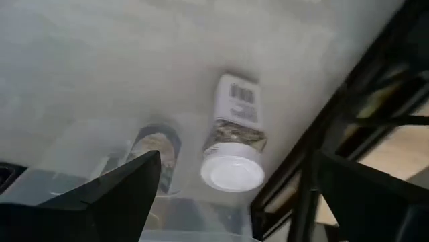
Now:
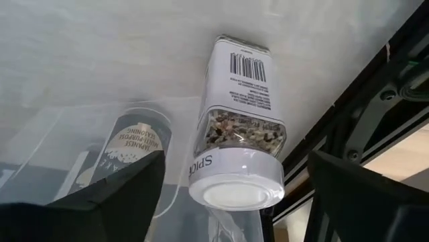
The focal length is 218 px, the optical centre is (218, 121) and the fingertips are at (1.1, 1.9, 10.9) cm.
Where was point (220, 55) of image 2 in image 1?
[223, 85]
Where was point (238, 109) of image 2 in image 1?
[235, 120]
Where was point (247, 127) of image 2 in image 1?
[241, 131]
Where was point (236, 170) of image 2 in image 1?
[233, 154]
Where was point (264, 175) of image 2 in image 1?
[252, 160]
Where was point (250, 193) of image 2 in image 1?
[243, 173]
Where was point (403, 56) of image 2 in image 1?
[352, 93]
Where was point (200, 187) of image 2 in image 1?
[208, 167]
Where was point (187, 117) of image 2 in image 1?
[194, 131]
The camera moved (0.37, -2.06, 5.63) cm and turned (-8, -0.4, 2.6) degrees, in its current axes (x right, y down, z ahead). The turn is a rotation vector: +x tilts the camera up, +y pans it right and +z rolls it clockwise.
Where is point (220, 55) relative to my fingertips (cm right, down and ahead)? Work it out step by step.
Same point in image 1: (223, 85)
Lens distortion: small
Corrected for the turn = (223, 85) rotated by (8, 0.4, -2.6) degrees = (222, 53)
Parallax in x = 222 − 220 = 2 px, too small to triangulate
Depth ≈ 14.1 cm
Right of the camera = (x − centre x) × depth ÷ focal length = (220 − 218) × 14.1 ÷ 218 = 0.1 cm
Down from the camera = (y − centre y) × depth ÷ focal length = (55 − 121) × 14.1 ÷ 218 = -4.3 cm
From the fingertips = (right, down, depth) − fingertips = (0.1, -4.3, 14.1) − (1.1, 1.9, 10.9) = (-1.0, -6.2, 3.2) cm
Between the fingers? no
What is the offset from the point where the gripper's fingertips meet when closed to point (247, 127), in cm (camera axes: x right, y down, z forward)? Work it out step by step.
Same point in image 1: (241, 131)
Lens distortion: small
Corrected for the turn = (241, 131) rotated by (8, 0.4, -2.6) degrees = (242, 99)
Parallax in y = 99 − 127 = -28 px
Pixels from centre = 99 − 121 = -22 px
Depth = (focal length × move down − pixels from centre × move ahead) ÷ parallax = (218 × (-2.06) − (-22) × 5.63) ÷ (-28) = (-449.08 − (-123.86)) ÷ (-28) = -325.22 ÷ (-28) = 11.6 cm
Right of the camera = (x − centre x) × depth ÷ focal length = (247 − 218) × 11.6 ÷ 218 = 1.5 cm
Down from the camera = (y − centre y) × depth ÷ focal length = (127 − 121) × 11.6 ÷ 218 = 0.3 cm
From the fingertips = (right, down, depth) − fingertips = (1.5, 0.3, 11.6) − (1.1, 1.9, 10.9) = (0.4, -1.6, 0.7) cm
Between the fingers? maybe
